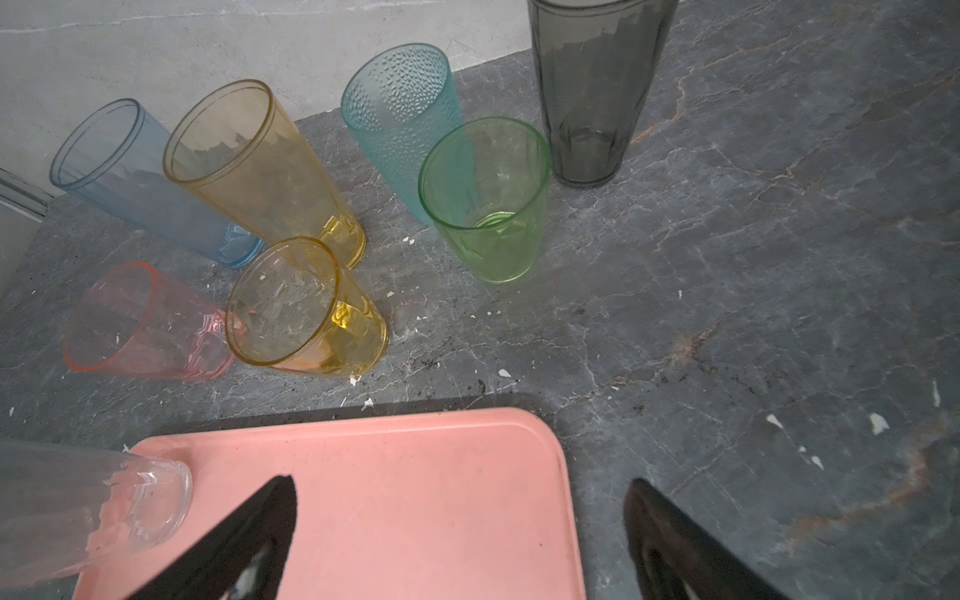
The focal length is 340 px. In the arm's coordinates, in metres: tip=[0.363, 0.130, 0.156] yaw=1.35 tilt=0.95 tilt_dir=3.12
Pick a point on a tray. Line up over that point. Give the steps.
Tray: pixel (435, 511)
Going straight down, the gripper lands at: (513, 482)
Offset right in the image ≈ -0.054 m
Offset up in the image ≈ -0.016 m
Image right, in the arm's axes = (cos(yaw), sin(yaw)) = (cos(1.35), sin(1.35)) = (0.219, 0.976)
Image up, in the arm's axes = (-sin(yaw), cos(yaw)) = (-0.976, 0.219)
Move = offset right * image right + offset up * image up = -0.054 * (0.219, 0.976) + (-0.016) * (-0.976, 0.219) = (0.004, -0.056) m
Target = tip + move = (0.363, 0.130) + (0.004, -0.056) = (0.367, 0.074) m
Distance to move = sqrt(0.004^2 + (-0.056)^2) = 0.056 m
Lined up already (within 0.02 m)? 0.056 >= 0.02, so no
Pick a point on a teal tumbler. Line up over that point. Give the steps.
Teal tumbler: pixel (398, 103)
Going straight down, the gripper lands at: (513, 482)
Offset right in the image ≈ -0.059 m
Offset up in the image ≈ 0.250 m
Image right, in the arm's axes = (cos(yaw), sin(yaw)) = (cos(1.35), sin(1.35)) = (0.219, 0.976)
Image up, in the arm's axes = (-sin(yaw), cos(yaw)) = (-0.976, 0.219)
Move = offset right * image right + offset up * image up = -0.059 * (0.219, 0.976) + 0.250 * (-0.976, 0.219) = (-0.257, -0.003) m
Target = tip + move = (0.363, 0.130) + (-0.257, -0.003) = (0.106, 0.127) m
Distance to move = sqrt((-0.257)^2 + (-0.003)^2) = 0.257 m
Lined up already (within 0.02 m)? 0.257 >= 0.02, so no
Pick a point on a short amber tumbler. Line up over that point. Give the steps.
Short amber tumbler: pixel (298, 278)
Going straight down, the gripper lands at: (513, 482)
Offset right in the image ≈ -0.139 m
Offset up in the image ≈ 0.127 m
Image right, in the arm's axes = (cos(yaw), sin(yaw)) = (cos(1.35), sin(1.35)) = (0.219, 0.976)
Image up, in the arm's axes = (-sin(yaw), cos(yaw)) = (-0.976, 0.219)
Move = offset right * image right + offset up * image up = -0.139 * (0.219, 0.976) + 0.127 * (-0.976, 0.219) = (-0.154, -0.108) m
Target = tip + move = (0.363, 0.130) + (-0.154, -0.108) = (0.209, 0.022) m
Distance to move = sqrt((-0.154)^2 + (-0.108)^2) = 0.188 m
Lined up already (within 0.02 m)? 0.188 >= 0.02, so no
